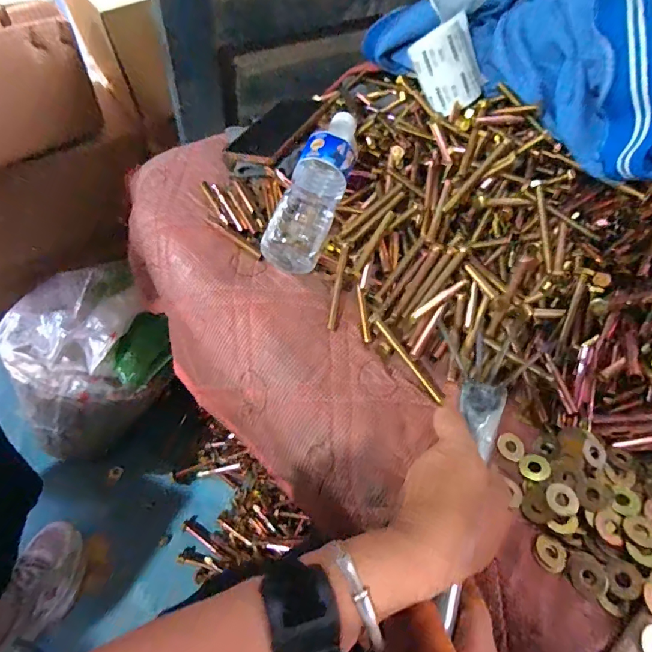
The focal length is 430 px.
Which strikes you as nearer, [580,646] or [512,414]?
[580,646]

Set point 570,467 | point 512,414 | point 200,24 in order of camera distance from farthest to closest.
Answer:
point 200,24 → point 512,414 → point 570,467

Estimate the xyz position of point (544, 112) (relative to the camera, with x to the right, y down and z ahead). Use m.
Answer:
(0.245, -0.239, 0.477)

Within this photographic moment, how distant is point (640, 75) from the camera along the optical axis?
1.313 ft

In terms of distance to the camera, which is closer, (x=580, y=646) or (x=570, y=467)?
(x=580, y=646)

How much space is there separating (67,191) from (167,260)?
0.389 m

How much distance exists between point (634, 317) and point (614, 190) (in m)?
0.153

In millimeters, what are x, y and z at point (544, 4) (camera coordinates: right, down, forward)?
(231, -341, 451)

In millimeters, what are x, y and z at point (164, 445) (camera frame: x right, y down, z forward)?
(-308, 227, 811)

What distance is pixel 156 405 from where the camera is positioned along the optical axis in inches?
31.87

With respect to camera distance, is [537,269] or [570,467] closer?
[570,467]

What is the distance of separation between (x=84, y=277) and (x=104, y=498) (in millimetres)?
413

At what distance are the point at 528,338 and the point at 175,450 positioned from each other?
2.155 ft

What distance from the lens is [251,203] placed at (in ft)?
1.686

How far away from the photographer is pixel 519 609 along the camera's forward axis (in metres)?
0.305

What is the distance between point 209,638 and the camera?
0.216m

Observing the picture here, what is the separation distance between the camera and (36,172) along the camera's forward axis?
0.678m

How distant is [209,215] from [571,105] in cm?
41.3

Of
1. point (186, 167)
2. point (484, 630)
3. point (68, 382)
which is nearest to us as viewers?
point (484, 630)

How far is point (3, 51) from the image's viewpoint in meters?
0.557

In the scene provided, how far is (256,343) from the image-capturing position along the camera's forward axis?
1.403ft

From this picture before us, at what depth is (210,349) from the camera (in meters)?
0.445

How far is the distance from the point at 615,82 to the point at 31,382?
88.3 cm
